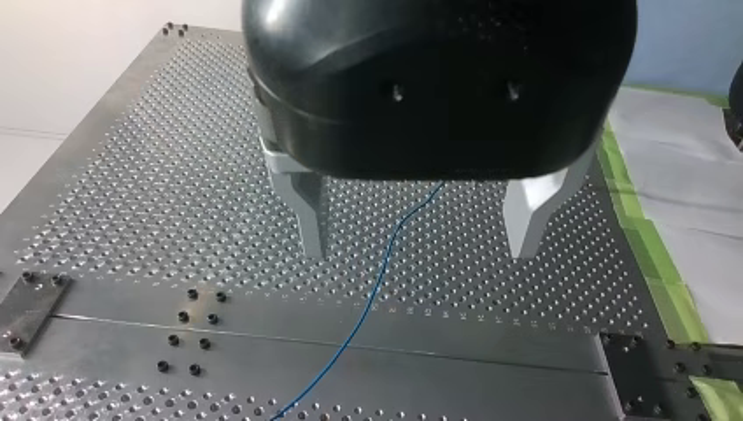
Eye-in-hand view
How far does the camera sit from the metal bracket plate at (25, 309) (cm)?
Along the camera's viewing axis, the metal bracket plate at (25, 309) is 53.4 cm out.
